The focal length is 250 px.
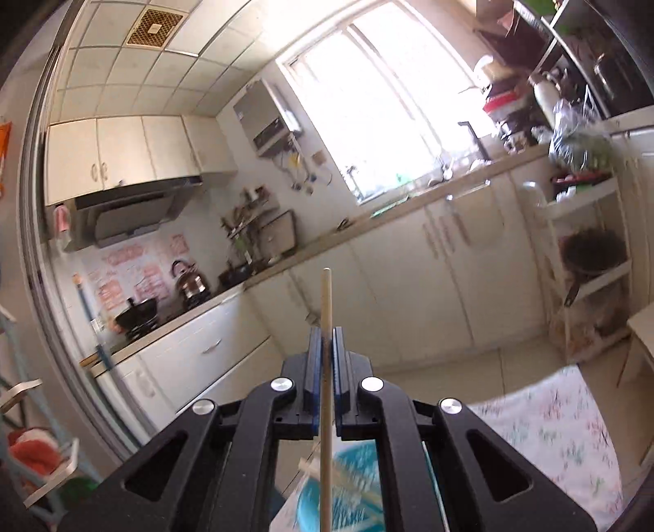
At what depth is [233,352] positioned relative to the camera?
50.30 inches

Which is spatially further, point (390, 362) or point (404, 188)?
point (404, 188)

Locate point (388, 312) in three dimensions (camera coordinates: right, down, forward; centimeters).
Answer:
(28.4, 17.4, 112.6)

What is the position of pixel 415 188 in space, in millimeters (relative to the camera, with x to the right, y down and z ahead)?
(524, -516, 1367)

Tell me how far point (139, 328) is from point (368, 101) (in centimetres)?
193.3

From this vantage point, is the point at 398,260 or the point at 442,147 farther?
the point at 442,147

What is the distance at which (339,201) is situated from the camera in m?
1.604

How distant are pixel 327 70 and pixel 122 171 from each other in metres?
1.541

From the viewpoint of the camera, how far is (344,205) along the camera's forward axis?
5.242 feet

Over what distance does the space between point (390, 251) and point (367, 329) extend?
0.414 metres

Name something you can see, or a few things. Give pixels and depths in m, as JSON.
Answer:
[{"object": "kitchen cabinets", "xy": [408, 285], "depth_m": 1.039}]

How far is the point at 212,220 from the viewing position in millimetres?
1961

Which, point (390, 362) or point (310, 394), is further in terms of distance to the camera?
point (390, 362)

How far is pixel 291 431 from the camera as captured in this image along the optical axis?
2.54 inches

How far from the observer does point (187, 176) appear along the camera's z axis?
1.380 m

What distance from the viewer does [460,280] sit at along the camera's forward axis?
36.19 inches

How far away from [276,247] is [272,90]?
3.765 ft

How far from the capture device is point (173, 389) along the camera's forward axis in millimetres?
917
